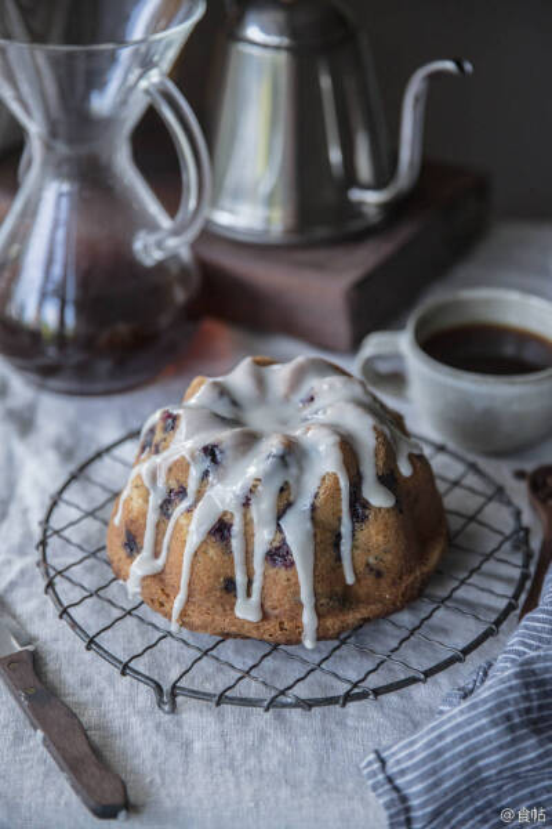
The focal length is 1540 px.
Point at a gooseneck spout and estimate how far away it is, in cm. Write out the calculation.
Location: (410, 134)
Endpoints: (377, 206), (443, 60)
Size in pixels = √((443 − 377)² + (206 − 60)²) = 160 px
Physical size ≈ 12.7 cm
Distance from the camera = focal length × physical size / size in pixels = 1540 × 12.7 / 160 = 122.2 cm
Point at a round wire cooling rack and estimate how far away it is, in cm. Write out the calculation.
Location: (286, 668)
Endpoints: (54, 601), (518, 597)
Size in pixels = √((518 − 54)² + (601 − 597)²) = 464 px
Physical size ≈ 28.3 cm
Distance from the camera = focal length × physical size / size in pixels = 1540 × 28.3 / 464 = 93.9 cm
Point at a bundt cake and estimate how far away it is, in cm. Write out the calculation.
Location: (276, 507)
Endpoints: (111, 521), (439, 496)
Size in pixels = √((439 − 111)² + (521 − 496)²) = 329 px
Physical size ≈ 19.6 cm
Distance from the camera = focal length × physical size / size in pixels = 1540 × 19.6 / 329 = 91.7 cm
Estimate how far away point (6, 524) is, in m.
1.030
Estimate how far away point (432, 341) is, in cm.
110.5
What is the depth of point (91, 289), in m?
1.103
